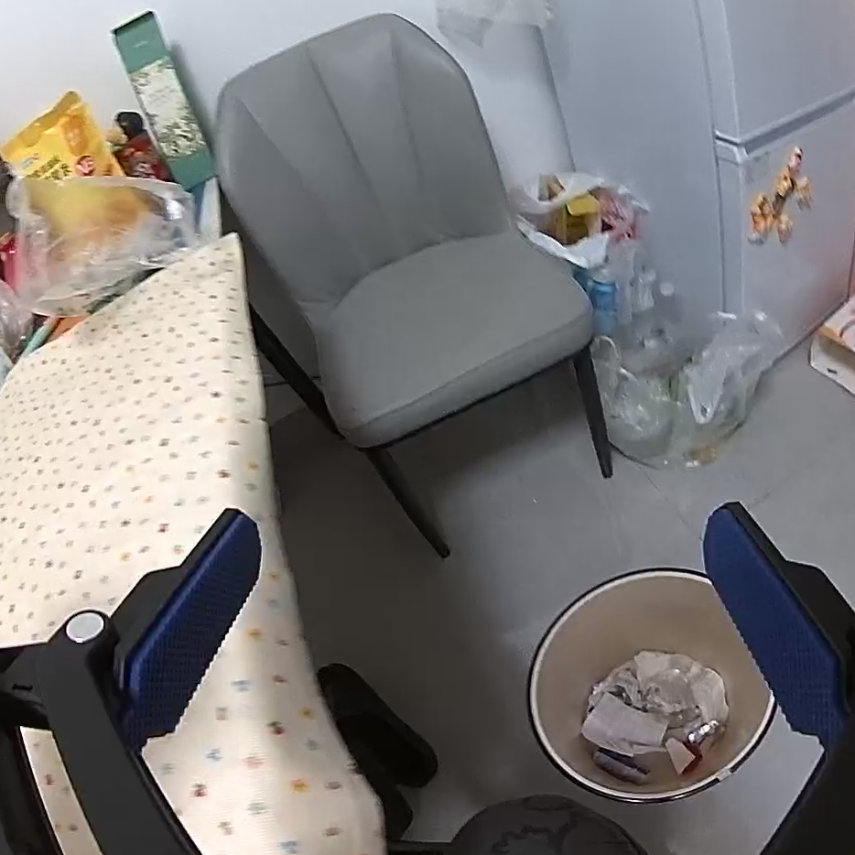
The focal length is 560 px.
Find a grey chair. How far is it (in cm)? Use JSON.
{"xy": [407, 271], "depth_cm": 103.3}
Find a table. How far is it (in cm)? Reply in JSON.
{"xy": [114, 454], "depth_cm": 38.4}
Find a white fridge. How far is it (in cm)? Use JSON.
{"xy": [755, 42], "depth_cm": 68.9}
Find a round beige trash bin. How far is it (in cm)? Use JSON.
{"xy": [650, 687], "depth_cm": 61.3}
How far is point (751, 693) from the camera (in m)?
0.472
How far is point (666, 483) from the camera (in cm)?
104.7
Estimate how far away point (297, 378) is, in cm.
121.7
